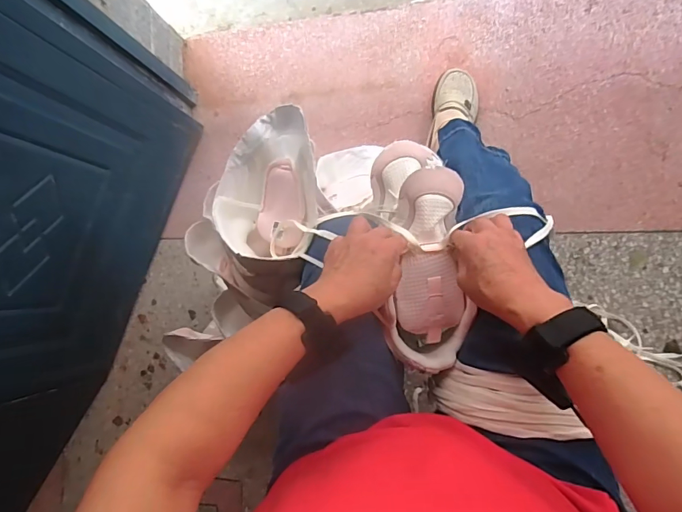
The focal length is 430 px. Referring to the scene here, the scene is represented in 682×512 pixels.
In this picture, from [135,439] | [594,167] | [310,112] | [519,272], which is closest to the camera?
[135,439]

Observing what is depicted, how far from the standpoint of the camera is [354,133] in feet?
3.152

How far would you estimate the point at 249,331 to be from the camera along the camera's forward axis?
36.5 cm

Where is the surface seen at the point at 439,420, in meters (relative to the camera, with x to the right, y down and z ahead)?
(0.098, 0.166, 0.447)

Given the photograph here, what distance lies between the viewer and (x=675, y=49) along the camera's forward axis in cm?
88.6

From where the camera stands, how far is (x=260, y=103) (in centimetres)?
101.4

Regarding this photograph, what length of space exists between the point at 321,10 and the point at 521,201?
0.794 meters

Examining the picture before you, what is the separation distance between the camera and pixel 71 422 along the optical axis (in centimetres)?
99.7

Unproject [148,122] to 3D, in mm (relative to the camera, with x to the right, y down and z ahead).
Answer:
(-386, -267, 846)

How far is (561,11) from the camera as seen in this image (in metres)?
0.926

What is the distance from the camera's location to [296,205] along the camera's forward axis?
23.17 inches

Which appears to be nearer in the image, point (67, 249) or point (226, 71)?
point (67, 249)

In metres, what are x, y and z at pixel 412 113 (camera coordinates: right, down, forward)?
(0.150, -0.303, 0.941)

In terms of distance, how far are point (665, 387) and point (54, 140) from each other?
0.818 m

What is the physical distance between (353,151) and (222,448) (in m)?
0.690

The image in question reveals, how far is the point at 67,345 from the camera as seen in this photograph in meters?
0.896

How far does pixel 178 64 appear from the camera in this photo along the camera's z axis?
40.81 inches

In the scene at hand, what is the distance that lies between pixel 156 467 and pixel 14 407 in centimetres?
84.1

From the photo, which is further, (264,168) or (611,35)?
(611,35)

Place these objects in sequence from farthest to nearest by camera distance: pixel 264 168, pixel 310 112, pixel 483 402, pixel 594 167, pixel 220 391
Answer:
pixel 310 112 > pixel 594 167 > pixel 264 168 > pixel 483 402 > pixel 220 391

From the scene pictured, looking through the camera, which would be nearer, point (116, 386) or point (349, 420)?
point (349, 420)

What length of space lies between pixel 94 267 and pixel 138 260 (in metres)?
0.128

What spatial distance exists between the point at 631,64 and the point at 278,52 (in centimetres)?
73.6
